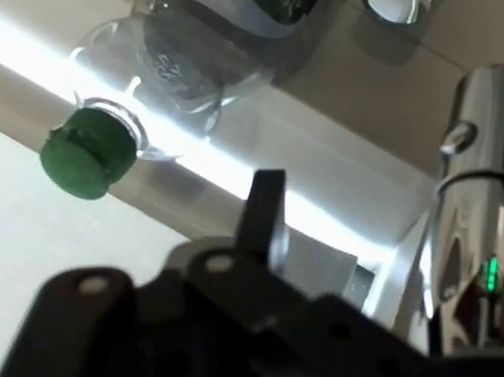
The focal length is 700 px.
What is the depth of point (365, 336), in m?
0.090
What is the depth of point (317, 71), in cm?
39.4
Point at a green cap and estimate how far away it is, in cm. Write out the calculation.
Pixel: (88, 153)
Opposite edges: (57, 184), (118, 120)
Span in the image = sqrt((118 - 57)^2 + (184 - 120)^2) = 88 px
True span ≈ 3.2 cm
Distance = focal length * true span / span in the image = 700 * 3.2 / 88 = 25.5 cm
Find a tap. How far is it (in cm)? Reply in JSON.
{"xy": [484, 242], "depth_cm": 15.7}
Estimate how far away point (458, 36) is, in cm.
43.2
